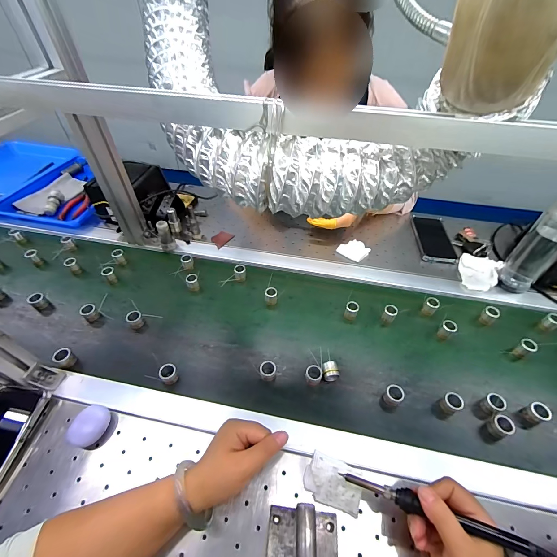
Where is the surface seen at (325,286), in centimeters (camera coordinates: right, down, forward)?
(9.6, 1.7, 57.6)

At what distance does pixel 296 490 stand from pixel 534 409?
0.36 meters

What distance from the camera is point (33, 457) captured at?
379 mm

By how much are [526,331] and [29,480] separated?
832mm

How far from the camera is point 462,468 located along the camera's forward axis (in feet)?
1.63

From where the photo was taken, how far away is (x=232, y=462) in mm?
306

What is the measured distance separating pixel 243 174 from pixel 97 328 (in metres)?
0.43

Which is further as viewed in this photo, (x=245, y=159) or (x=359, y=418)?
(x=359, y=418)

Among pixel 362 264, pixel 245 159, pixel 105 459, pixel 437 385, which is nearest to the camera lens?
pixel 245 159

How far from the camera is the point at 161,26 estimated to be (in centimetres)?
34.7

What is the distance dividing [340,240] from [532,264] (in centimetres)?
37.9

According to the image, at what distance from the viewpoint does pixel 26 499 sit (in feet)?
1.14

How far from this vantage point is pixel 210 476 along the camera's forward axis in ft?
1.01

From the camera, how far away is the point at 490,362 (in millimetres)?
489

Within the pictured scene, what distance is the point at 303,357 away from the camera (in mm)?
480

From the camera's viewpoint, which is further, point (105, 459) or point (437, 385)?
point (437, 385)

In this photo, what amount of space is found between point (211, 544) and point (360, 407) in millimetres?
252

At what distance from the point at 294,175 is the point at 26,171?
1016mm

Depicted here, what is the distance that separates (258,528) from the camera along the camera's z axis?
334 millimetres

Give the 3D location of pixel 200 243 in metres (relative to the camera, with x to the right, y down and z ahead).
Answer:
(-0.181, -0.082, 0.658)

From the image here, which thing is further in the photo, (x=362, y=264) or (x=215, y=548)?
(x=362, y=264)

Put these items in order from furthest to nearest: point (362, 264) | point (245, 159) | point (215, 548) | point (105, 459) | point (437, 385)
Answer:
point (362, 264)
point (437, 385)
point (105, 459)
point (215, 548)
point (245, 159)

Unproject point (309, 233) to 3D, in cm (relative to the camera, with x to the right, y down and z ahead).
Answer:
(7.7, -11.1, 70.0)
